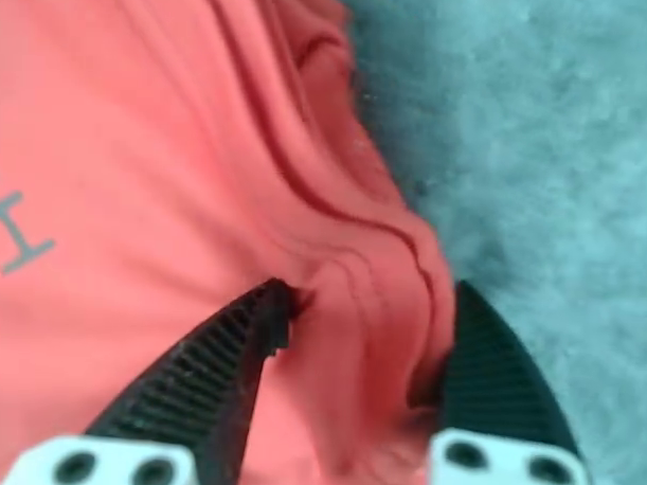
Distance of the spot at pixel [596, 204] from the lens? 10.3 cm, roughly.
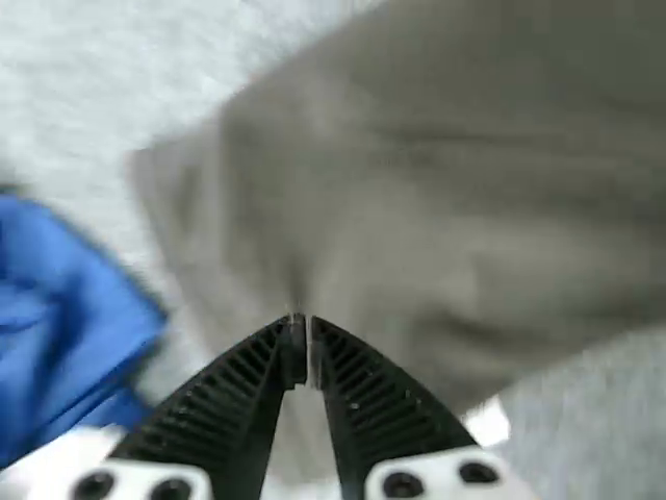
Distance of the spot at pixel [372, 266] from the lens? 17.8 cm, roughly.
